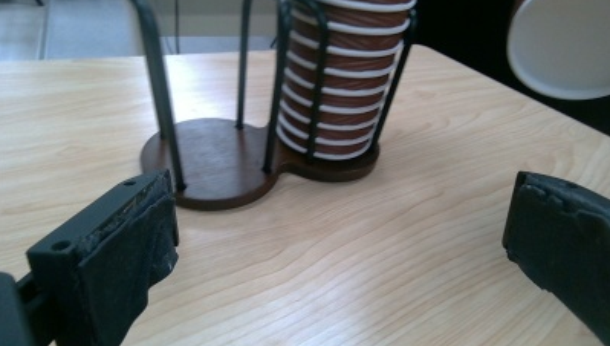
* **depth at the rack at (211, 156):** 262 mm
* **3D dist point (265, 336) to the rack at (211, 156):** 143 mm
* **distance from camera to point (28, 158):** 248 mm
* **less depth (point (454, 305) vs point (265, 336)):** point (265, 336)
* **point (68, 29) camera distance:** 2138 mm
